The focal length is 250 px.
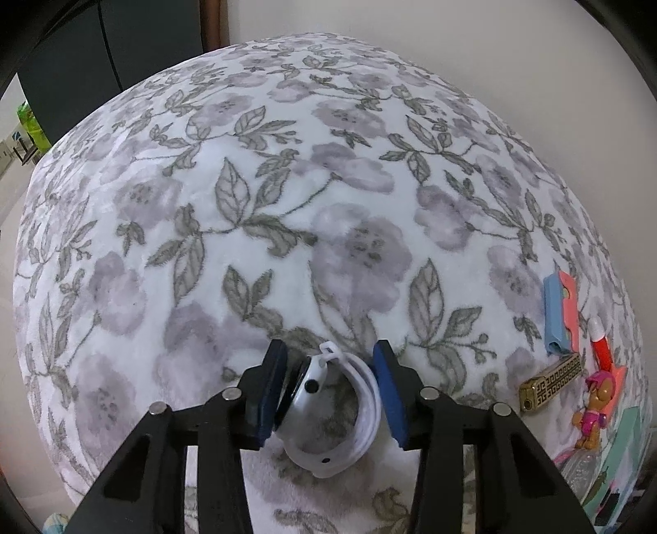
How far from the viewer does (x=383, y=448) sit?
0.363 ft

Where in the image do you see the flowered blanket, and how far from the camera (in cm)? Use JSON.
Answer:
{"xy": [288, 206], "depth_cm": 15.7}

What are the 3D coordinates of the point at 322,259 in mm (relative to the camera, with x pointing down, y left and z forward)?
(-13, 3, 146)

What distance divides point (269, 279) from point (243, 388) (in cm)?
7.1

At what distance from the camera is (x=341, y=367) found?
0.116 m

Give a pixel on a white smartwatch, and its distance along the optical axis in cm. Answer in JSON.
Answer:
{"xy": [312, 394], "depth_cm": 9.6}

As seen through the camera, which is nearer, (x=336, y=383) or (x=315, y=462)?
(x=315, y=462)

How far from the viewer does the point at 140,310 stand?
12.2cm

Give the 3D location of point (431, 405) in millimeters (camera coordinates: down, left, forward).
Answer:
(38, -32, 66)

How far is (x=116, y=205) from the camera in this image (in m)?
0.146

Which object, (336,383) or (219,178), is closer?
(336,383)

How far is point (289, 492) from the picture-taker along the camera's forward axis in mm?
97

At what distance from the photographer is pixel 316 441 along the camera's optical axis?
0.361ft

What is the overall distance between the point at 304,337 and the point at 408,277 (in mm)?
71

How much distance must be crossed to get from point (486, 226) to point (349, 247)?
0.401 ft

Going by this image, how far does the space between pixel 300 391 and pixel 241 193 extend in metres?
0.131

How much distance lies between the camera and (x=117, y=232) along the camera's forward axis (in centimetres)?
13.8

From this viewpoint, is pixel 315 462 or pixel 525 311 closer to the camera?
pixel 315 462

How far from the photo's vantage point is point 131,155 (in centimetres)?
16.8
